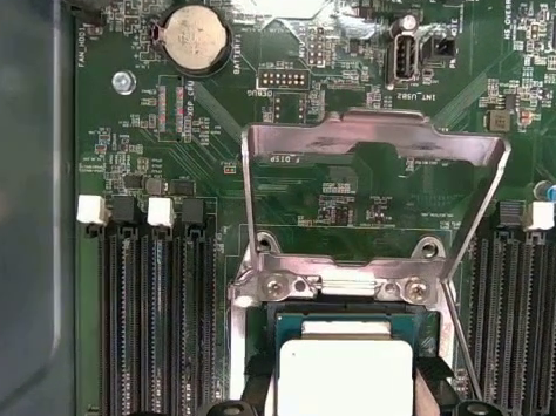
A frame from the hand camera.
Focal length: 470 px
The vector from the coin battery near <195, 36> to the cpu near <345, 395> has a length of 4.8 in.
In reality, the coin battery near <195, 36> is 1.0 in wide.
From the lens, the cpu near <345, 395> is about 5.7 in away.
